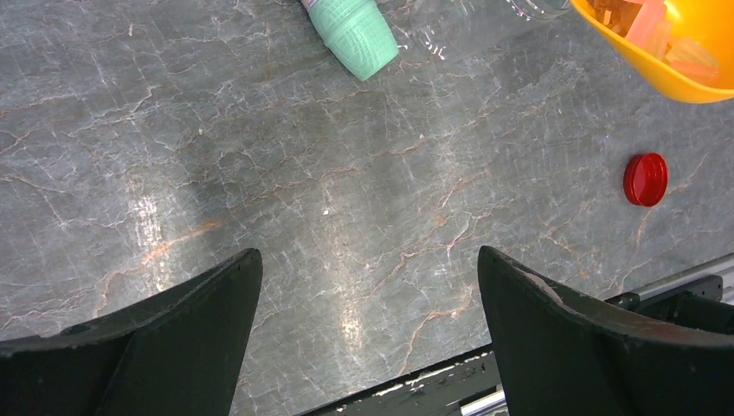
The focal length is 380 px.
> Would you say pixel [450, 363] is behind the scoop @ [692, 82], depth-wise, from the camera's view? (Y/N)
Y
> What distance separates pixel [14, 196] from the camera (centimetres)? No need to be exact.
I'd say 22 cm.
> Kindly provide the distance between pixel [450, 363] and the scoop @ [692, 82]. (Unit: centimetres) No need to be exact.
My estimate is 29 cm.
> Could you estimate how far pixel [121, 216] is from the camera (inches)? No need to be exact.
I'd say 10 in.
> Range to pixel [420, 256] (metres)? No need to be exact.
Pixel [420, 256] sits about 0.34 m away.
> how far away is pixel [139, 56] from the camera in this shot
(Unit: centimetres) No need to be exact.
Approximately 24 cm.
